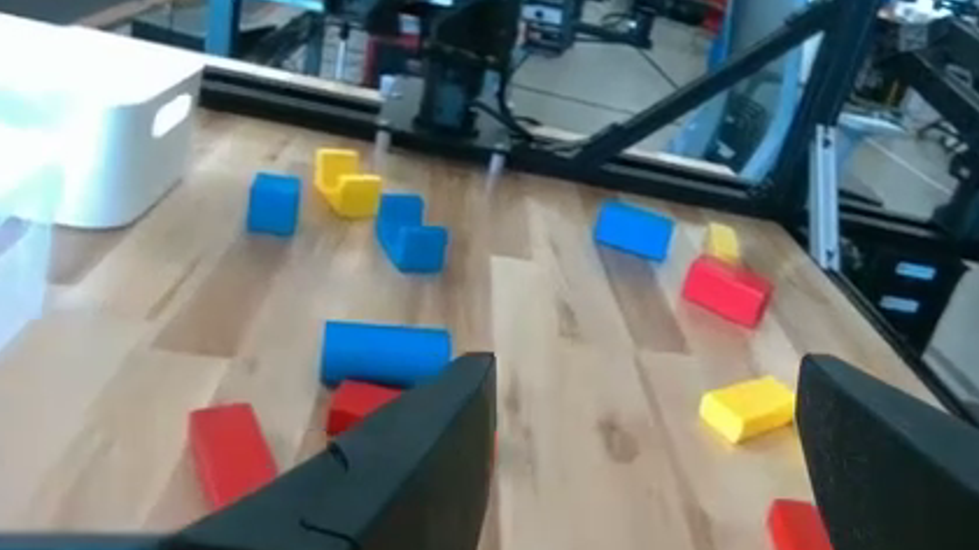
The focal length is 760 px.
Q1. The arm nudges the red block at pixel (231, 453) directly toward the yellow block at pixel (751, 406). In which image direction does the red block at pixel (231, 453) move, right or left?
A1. right

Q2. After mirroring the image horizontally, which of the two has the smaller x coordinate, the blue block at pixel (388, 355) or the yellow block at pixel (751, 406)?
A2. the yellow block

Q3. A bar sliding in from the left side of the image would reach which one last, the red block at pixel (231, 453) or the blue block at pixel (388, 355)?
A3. the blue block

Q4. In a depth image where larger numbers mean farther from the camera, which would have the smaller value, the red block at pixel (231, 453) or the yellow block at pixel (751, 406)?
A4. the red block

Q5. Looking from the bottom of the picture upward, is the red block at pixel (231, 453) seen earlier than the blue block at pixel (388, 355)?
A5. yes

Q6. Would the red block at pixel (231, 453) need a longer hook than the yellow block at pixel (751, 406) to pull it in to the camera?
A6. no

